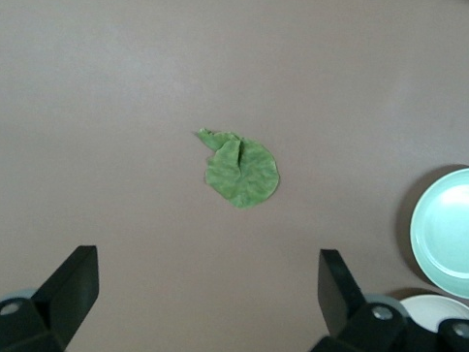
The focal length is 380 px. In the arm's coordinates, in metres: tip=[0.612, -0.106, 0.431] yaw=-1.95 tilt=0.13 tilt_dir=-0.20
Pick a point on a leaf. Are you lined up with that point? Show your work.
Leaf: at (241, 172)
Where the gripper would land: (233, 176)
Error right in the picture ≈ 0.013 m
Error up in the picture ≈ 0.005 m
Picture right, in the arm's axes = (cos(yaw), sin(yaw)) = (cos(-1.95), sin(-1.95)) = (-0.370, -0.929)
Picture up, in the arm's axes = (-sin(yaw), cos(yaw)) = (0.929, -0.370)
Move = error right · picture right + error up · picture up = 0.013 · (-0.370, -0.929) + 0.005 · (0.929, -0.370) = (0.000, -0.014) m
Target = tip + move = (0.612, -0.106) + (0.000, -0.014) = (0.612, -0.120) m
Length of the move = √(0.000² + (-0.014)²) = 0.014 m
Lined up (within 0.02 m)? 0.014 < 0.02, so yes
